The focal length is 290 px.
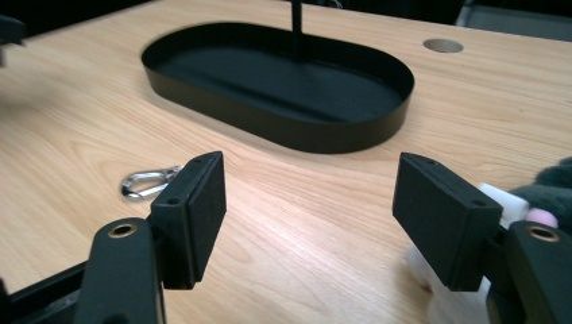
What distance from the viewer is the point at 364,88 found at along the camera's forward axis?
0.303m

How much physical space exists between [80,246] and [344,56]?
0.974 feet

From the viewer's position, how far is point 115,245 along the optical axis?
0.061 metres

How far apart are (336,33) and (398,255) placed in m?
0.357

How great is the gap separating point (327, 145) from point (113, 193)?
159mm

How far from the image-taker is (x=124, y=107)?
0.965 ft

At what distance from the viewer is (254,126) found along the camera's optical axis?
24.6cm

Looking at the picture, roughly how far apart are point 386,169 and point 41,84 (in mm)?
391

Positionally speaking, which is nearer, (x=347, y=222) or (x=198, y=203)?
(x=198, y=203)

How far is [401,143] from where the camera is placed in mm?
239

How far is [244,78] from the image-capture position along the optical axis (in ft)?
1.068

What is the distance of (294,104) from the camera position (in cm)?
28.5

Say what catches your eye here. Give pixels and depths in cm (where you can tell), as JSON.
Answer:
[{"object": "plush toy", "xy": [538, 196]}, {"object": "carabiner", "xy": [145, 182], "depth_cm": 21.4}, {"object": "tray", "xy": [283, 127], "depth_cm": 22.7}]

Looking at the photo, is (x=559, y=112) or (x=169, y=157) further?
(x=559, y=112)

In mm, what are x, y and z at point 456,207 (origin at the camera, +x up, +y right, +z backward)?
(-11, 42, -71)

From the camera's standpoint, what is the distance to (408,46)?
1.264 feet

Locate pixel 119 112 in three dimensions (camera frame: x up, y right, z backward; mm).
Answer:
(48, -164, -287)

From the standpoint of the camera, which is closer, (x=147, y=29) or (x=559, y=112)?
(x=559, y=112)
